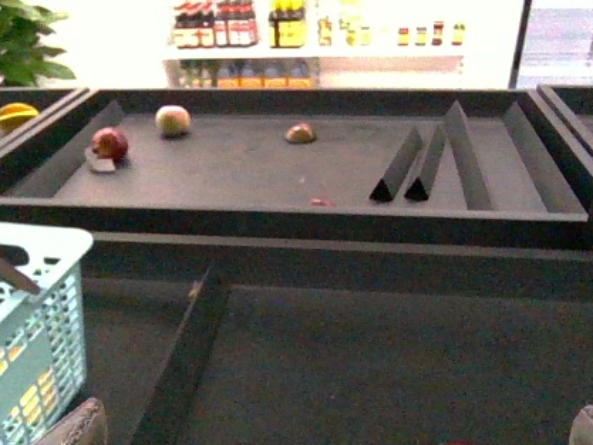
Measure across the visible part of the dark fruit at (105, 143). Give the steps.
Real size ≈ 7.8 cm
Edge pixels: (91, 143), (127, 143)
Apparent size = 127 - 91 = 36 px
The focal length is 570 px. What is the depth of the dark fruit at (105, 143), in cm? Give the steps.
Distance = focal length × real size / apparent size = 570 × 7.8 / 36 = 123.5 cm
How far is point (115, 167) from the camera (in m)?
1.273
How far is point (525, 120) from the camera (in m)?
1.350
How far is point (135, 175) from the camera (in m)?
1.230
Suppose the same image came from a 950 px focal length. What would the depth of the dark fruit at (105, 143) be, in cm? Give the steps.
Distance = focal length × real size / apparent size = 950 × 7.8 / 36 = 205.8 cm
